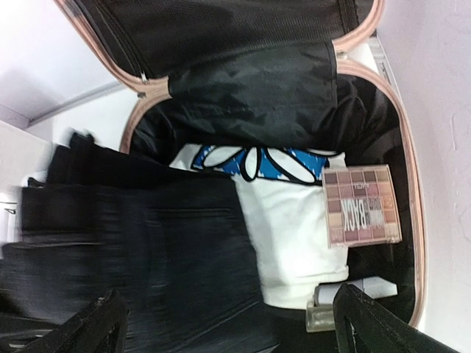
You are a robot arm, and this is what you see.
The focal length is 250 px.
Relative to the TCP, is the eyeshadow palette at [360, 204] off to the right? Yes
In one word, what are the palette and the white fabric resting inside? Suitcase
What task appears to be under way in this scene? packing or unpacking a suitcase
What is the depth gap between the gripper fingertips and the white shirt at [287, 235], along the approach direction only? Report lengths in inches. 8.0 inches
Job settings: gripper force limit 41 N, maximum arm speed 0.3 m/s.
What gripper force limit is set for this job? 41 N
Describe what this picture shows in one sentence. An open case with a dark lining and pinkish trim holds a white fabric item with a blue pattern, a square palette of many shades and small tube-like items, with dark folded fabric at the left.
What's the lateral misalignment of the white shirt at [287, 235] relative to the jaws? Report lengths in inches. Right 3.1 inches
